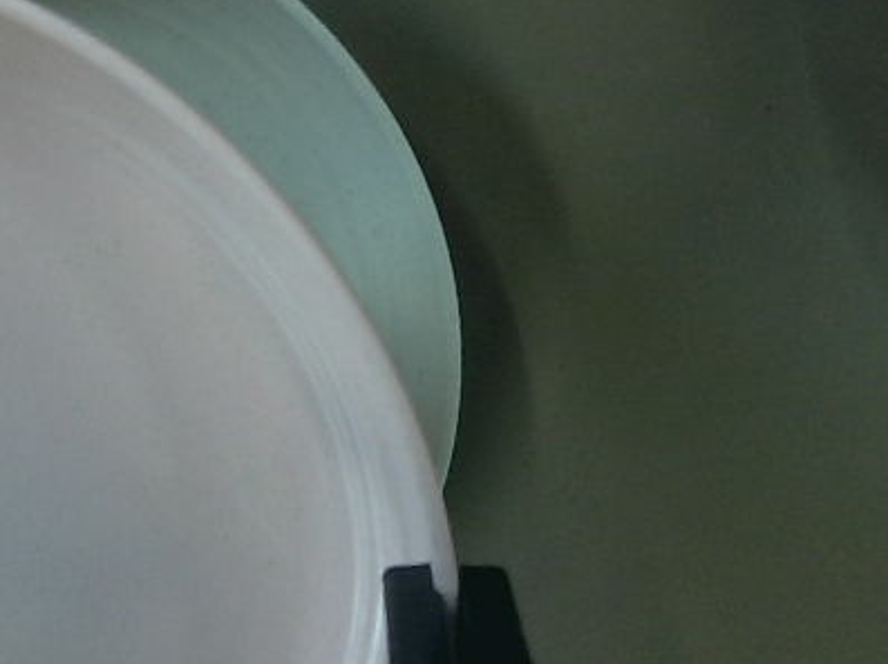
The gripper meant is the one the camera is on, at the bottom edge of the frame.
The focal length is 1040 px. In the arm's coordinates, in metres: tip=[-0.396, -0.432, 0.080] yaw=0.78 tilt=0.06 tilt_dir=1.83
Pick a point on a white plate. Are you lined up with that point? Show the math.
White plate: pixel (36, 470)
Where the gripper would land: (408, 478)
Gap right in the image ≈ -0.069 m
Gap up in the image ≈ 0.020 m
Image right, in the arm's axes = (cos(yaw), sin(yaw)) = (cos(0.78), sin(0.78)) = (0.711, 0.703)
Image up, in the arm's axes = (-sin(yaw), cos(yaw)) = (-0.703, 0.711)
Move = gap right × image right + gap up × image up = -0.069 × (0.711, 0.703) + 0.020 × (-0.703, 0.711) = (-0.063, -0.034) m
New position = tip + move = (-0.396, -0.432) + (-0.063, -0.034) = (-0.459, -0.466) m
Length of the move = √((-0.063)² + (-0.034)²) = 0.072 m
Lined up (within 0.02 m)? 0.072 ≥ 0.02, so no
